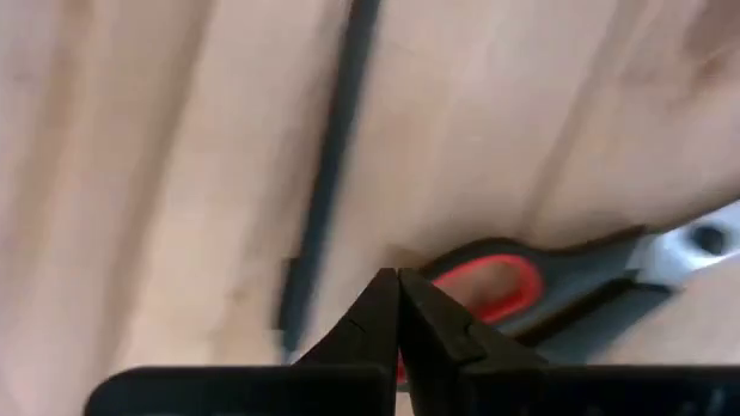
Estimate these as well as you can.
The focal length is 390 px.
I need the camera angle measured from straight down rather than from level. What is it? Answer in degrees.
12°
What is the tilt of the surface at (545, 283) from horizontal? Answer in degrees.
4°
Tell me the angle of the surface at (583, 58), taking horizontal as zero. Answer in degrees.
0°
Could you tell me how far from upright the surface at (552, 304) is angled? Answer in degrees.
66°
